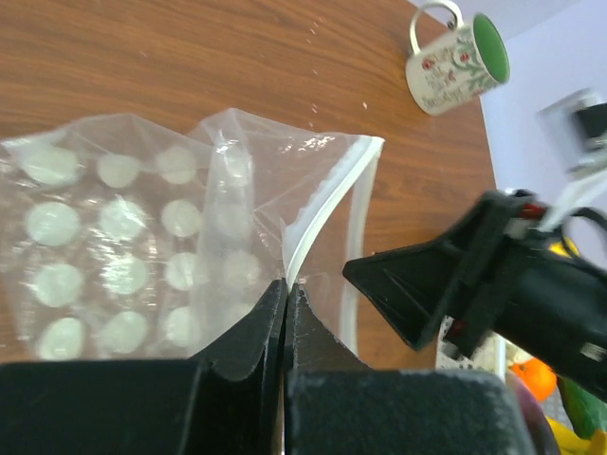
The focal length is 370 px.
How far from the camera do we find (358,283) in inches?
10.04

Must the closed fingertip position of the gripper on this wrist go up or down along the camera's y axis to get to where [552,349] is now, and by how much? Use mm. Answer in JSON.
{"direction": "down", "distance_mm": 35}

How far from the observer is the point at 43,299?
0.232m

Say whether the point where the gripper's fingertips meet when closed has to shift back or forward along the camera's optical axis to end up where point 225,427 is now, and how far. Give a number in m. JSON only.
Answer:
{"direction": "back", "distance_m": 0.100}

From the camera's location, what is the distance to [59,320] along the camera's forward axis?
23.5 centimetres

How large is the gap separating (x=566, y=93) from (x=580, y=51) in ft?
0.234

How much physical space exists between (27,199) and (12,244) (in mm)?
29

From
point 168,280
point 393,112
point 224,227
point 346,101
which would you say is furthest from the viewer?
point 393,112

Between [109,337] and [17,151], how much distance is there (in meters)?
0.136

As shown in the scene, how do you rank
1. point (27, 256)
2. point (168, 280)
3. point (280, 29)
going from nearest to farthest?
1. point (27, 256)
2. point (168, 280)
3. point (280, 29)

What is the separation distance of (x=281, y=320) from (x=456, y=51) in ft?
1.689

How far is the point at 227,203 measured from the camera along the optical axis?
0.307m

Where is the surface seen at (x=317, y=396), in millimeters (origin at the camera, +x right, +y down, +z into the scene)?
(1, 14, 32)

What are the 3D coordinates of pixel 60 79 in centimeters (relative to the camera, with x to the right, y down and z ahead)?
(-18.1, -11.0, 26.5)

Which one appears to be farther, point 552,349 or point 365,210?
point 365,210

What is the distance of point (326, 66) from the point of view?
0.450 m

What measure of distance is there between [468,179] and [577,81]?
27.4 centimetres

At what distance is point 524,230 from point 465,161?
493 mm

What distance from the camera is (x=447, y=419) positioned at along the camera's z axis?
0.031m

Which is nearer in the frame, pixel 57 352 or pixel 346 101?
pixel 57 352

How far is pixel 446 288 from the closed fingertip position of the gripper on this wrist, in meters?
0.105

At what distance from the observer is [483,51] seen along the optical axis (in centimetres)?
49.9

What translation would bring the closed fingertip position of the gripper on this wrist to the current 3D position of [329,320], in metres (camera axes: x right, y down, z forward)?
(0.029, 0.069, 0.233)

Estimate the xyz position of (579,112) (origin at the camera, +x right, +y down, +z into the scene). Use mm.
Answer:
(129, -56, 174)

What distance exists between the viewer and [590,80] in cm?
63.4

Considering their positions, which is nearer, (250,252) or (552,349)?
(552,349)

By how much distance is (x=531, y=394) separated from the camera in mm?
460
